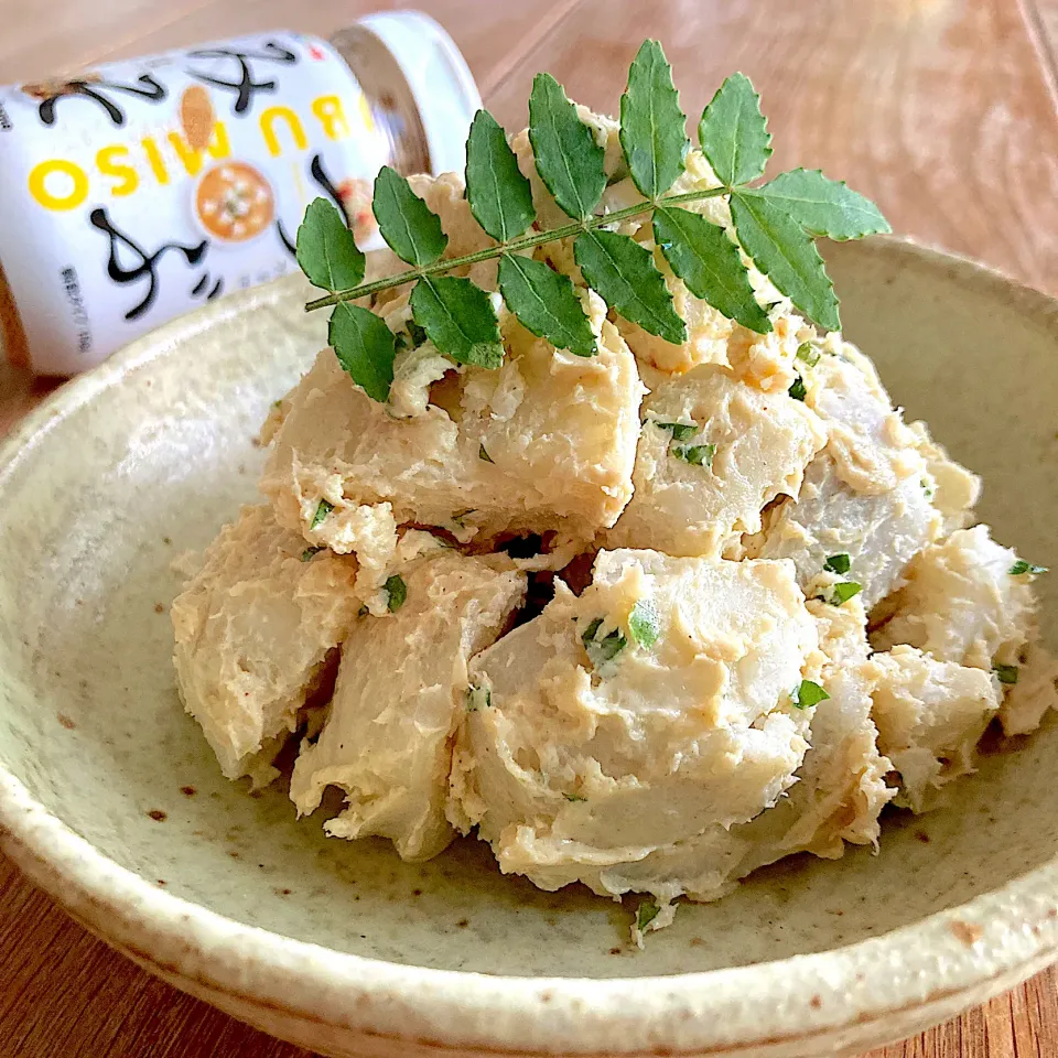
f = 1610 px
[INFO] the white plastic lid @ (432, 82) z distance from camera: 31.5cm
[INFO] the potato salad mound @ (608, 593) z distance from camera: 19.4cm
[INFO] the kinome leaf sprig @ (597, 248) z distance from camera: 19.7cm
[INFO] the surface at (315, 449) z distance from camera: 20.9cm
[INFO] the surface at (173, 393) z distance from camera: 25.9cm
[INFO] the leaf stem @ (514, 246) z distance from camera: 19.9cm
